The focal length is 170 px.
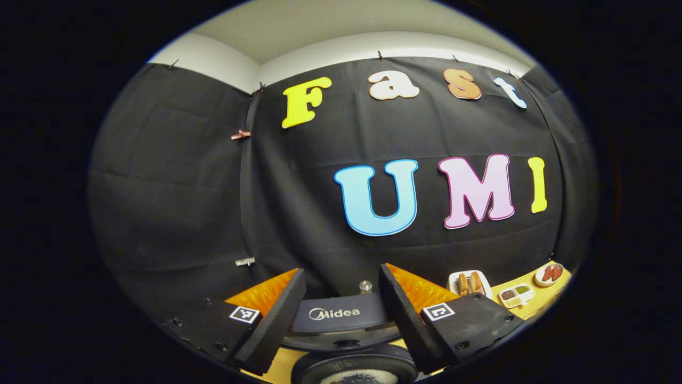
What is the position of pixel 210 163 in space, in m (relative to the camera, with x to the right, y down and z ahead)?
(-0.603, -0.168, 0.603)

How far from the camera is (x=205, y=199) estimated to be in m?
0.565

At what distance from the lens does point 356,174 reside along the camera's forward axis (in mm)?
672

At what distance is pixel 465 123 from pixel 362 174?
1.806ft

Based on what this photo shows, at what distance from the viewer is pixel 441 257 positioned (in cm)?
53.2

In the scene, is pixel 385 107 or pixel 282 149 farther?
pixel 282 149

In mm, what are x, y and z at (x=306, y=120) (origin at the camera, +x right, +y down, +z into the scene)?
(-172, -421, 753)

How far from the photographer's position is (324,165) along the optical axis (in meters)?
0.717

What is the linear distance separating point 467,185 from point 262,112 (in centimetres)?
115.5

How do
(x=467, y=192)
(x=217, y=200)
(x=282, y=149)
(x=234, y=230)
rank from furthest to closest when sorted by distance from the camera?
(x=282, y=149) → (x=234, y=230) → (x=217, y=200) → (x=467, y=192)

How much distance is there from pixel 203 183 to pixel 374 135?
0.782 metres

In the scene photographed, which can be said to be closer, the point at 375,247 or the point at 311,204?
the point at 375,247

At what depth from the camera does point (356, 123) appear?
27.18 inches

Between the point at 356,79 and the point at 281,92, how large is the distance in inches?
18.62

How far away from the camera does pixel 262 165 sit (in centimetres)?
78.3

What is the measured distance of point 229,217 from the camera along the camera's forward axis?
680mm

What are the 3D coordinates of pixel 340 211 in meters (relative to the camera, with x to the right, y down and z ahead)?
(-0.001, 0.071, 0.671)

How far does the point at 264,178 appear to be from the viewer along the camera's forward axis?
2.571 ft

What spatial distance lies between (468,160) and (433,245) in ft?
1.325

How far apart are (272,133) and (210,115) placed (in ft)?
1.245

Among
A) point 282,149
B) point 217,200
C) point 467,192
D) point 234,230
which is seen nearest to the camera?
point 467,192

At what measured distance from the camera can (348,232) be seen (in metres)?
0.650

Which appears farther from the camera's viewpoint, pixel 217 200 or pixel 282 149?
pixel 282 149
